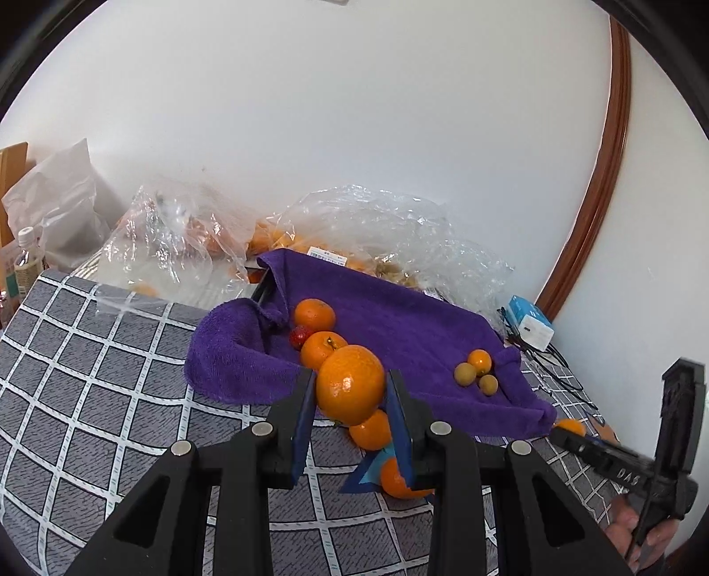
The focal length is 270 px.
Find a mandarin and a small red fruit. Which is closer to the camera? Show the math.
Mandarin: pixel (350, 379), depth ≈ 10.3 cm
Small red fruit: pixel (301, 332), depth ≈ 23.7 cm
Compare the depths: 10.3 < 23.7
Closer: mandarin
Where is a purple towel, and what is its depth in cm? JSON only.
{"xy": [242, 359], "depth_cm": 16.6}
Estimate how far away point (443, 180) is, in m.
0.456
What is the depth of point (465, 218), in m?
0.501
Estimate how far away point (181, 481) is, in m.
0.049
